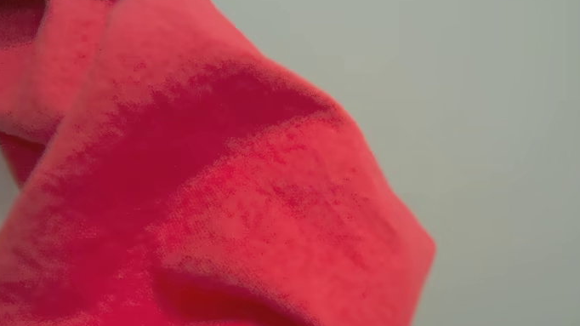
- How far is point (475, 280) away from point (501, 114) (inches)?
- roughly 9.3 in
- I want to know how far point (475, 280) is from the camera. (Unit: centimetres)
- roughly 59.0 cm
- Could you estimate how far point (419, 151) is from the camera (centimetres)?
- roughly 58.4 cm
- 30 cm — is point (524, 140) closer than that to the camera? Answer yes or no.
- no
